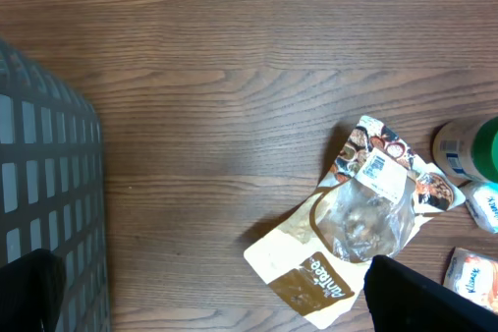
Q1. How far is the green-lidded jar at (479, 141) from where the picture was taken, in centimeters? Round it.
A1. 29 cm.

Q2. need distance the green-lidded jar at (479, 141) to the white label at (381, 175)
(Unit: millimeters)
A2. 88 mm.

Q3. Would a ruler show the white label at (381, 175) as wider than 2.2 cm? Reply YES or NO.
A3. YES.

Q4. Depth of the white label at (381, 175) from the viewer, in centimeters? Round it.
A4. 32 cm.

